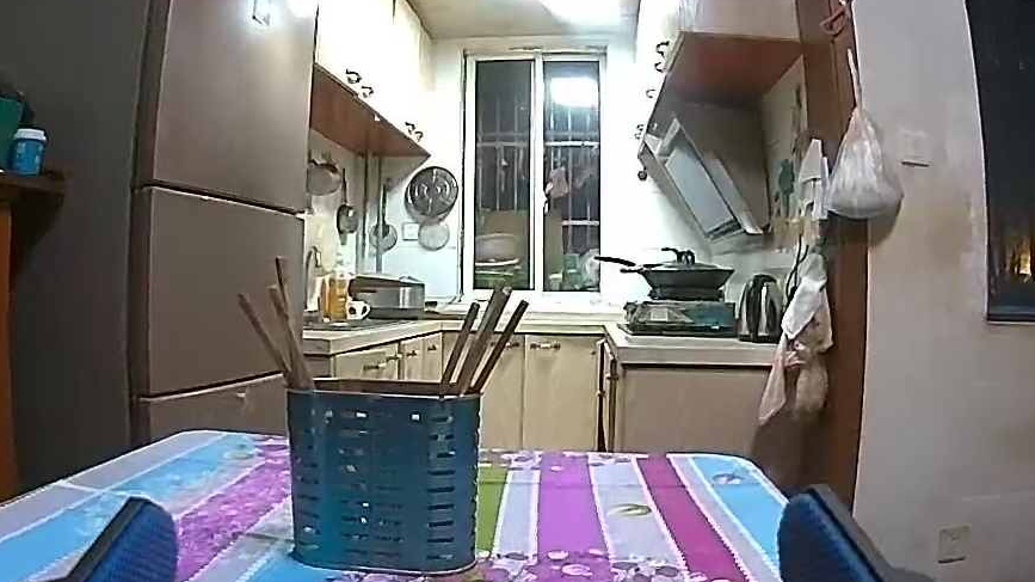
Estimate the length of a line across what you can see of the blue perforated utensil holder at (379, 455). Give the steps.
Real span ≈ 14.1 cm
Edges: (292, 474), (475, 479)
Span in the image = √((475 − 292)² + (479 − 474)²) = 183 px
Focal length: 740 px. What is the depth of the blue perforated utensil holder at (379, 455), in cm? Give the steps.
Depth = focal length × real span / span in the image = 740 × 14.1 / 183 = 57.0 cm
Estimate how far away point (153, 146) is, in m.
1.098
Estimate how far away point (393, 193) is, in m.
3.931
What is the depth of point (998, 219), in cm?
154.5
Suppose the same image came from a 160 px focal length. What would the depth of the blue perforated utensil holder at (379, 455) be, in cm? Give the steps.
Depth = focal length × real span / span in the image = 160 × 14.1 / 183 = 12.3 cm
